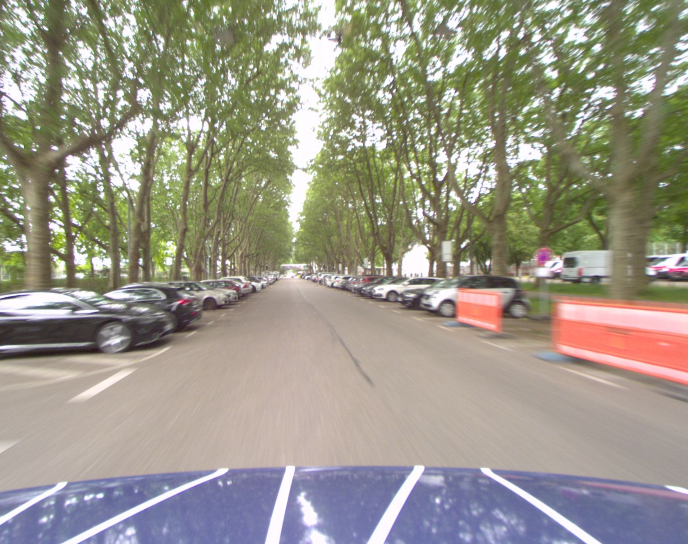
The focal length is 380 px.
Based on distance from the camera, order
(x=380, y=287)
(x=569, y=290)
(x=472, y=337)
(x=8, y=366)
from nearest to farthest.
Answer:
(x=8, y=366) < (x=472, y=337) < (x=380, y=287) < (x=569, y=290)

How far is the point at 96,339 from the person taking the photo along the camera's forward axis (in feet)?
24.5

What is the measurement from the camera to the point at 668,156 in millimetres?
26022

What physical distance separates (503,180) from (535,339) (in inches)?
459

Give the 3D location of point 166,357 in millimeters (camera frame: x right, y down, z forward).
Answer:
(-3793, 1813, 7608)

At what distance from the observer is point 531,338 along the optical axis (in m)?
10.6

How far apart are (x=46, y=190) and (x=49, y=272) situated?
2.54 m

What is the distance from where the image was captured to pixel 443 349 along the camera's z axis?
28.0ft

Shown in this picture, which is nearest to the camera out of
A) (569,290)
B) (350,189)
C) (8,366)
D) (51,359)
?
(8,366)

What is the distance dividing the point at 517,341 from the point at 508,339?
644 millimetres

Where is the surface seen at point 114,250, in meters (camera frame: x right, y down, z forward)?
(-19.51, -1.81, 29.88)

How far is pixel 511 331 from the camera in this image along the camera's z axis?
38.7 feet

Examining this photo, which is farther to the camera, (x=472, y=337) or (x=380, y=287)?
(x=380, y=287)

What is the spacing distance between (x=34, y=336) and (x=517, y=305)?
14.5 m

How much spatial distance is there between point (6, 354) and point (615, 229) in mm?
16979

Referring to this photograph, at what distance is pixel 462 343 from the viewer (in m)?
9.45

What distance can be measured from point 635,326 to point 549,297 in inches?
735

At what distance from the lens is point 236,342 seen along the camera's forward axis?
9.20 meters

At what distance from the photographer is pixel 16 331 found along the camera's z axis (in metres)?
7.06

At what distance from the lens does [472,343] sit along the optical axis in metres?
9.48

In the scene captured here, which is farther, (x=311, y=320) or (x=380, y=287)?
(x=380, y=287)

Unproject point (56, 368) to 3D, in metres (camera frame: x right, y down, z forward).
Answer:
(-5.84, 1.97, 6.94)
